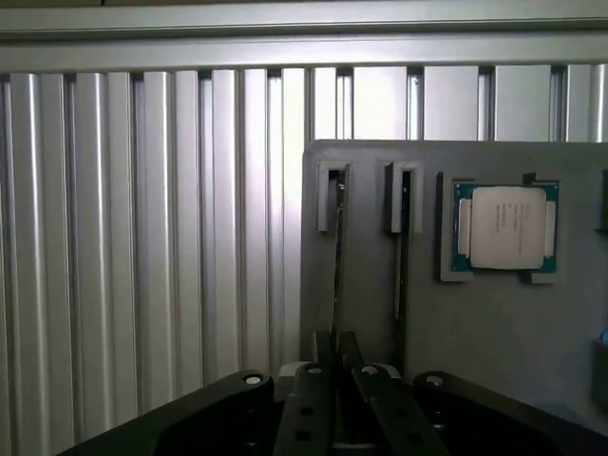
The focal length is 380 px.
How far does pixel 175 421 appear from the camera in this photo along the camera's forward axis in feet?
0.265

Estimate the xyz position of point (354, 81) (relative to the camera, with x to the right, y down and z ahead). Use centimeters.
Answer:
(2.9, -8.6, 21.1)

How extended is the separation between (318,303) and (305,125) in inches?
3.97

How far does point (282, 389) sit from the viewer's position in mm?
107

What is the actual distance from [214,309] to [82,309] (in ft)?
0.263

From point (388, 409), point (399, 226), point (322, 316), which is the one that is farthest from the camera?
point (322, 316)

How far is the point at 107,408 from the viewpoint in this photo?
224 millimetres

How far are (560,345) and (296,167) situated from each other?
0.578ft

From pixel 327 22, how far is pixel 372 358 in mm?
189

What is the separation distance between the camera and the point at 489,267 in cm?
19.0

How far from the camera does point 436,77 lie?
20.9 cm

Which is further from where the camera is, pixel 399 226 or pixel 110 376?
pixel 110 376

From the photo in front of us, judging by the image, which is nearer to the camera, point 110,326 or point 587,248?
point 587,248

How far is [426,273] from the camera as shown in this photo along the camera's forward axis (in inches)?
8.02

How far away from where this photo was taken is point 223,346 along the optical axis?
0.722 ft

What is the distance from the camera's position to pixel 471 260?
190 mm

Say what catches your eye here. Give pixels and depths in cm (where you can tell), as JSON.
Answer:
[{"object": "grey holder plate", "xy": [475, 322], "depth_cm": 20.4}, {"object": "ram", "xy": [336, 256]}, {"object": "processor chip", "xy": [503, 229], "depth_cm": 18.8}]

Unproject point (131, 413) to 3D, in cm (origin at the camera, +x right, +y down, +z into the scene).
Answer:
(-10.4, 11.0, 22.3)
